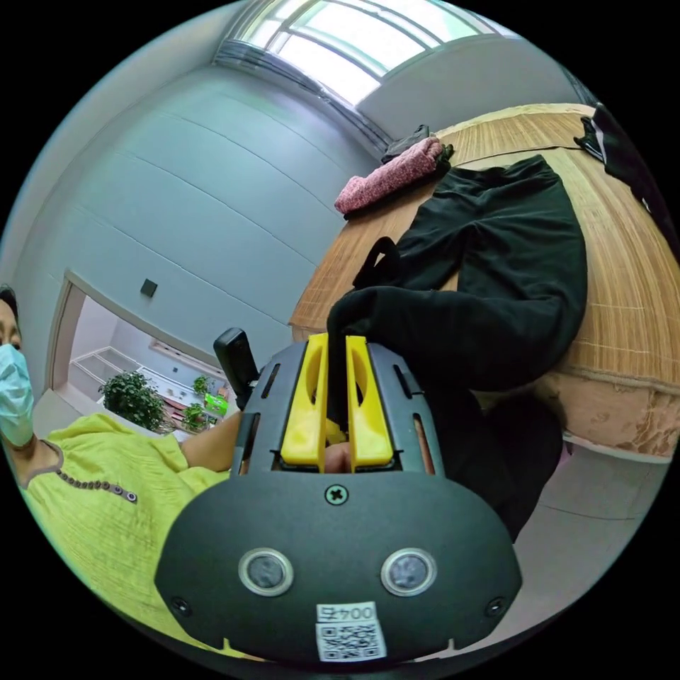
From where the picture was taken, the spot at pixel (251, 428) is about 3 inches away.
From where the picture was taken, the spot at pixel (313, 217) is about 56 inches away.
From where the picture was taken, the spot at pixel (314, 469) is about 2 inches away.
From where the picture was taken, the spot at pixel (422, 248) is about 16 inches away.
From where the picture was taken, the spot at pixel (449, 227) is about 15 inches away.
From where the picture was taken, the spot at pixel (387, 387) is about 3 inches away.
